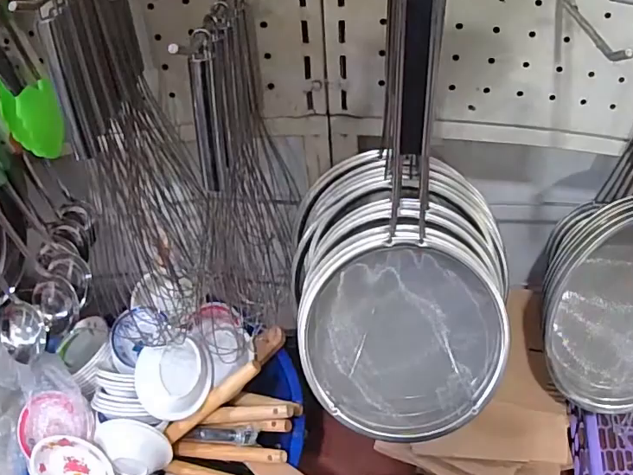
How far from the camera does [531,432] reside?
0.488 metres

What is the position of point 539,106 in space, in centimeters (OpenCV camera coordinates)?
(19.4, -12.4, 43.8)

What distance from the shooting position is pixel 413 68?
306 millimetres

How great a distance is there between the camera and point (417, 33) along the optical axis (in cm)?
28.7

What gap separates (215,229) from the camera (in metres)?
0.588

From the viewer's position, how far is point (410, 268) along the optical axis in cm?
41.1

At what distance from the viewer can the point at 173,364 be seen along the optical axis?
19.66 inches

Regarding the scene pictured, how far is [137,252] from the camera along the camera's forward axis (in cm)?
58.1

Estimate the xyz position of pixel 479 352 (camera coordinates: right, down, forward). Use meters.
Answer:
(0.131, 0.090, 0.406)

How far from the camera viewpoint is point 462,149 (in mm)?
543

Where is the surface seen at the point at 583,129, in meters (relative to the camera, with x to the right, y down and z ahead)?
(0.244, -0.110, 0.448)

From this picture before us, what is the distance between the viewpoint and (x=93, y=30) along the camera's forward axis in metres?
0.324
